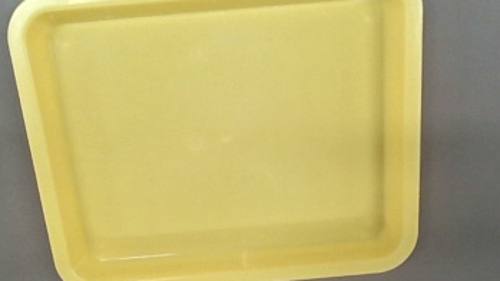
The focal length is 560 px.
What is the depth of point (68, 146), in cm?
49.6
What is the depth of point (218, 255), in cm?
53.3
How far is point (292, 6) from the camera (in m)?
0.463
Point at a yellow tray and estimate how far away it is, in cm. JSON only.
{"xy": [222, 125], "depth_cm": 49.5}
